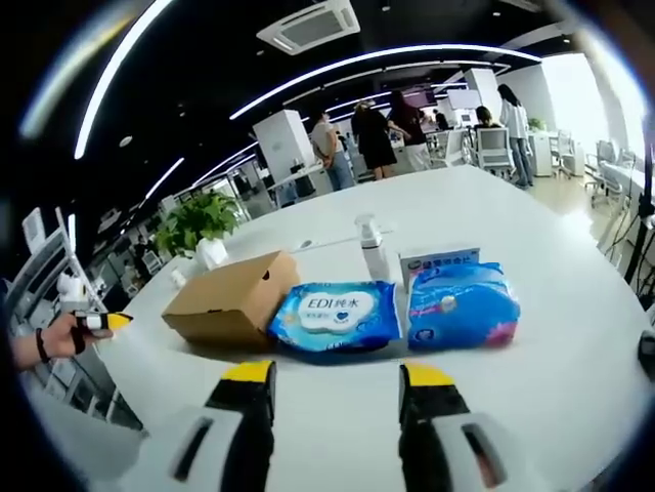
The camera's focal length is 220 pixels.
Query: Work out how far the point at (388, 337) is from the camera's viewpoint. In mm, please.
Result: Depth: 228 millimeters.
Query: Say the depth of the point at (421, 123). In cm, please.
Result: It's roughly 226.0 centimeters from the lens.
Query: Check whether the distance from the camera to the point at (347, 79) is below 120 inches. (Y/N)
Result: N.
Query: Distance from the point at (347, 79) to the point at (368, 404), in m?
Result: About 5.924 meters, straight-line.
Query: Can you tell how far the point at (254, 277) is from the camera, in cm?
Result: It's 32.7 centimeters away.
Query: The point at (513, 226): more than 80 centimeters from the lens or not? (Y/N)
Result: N.
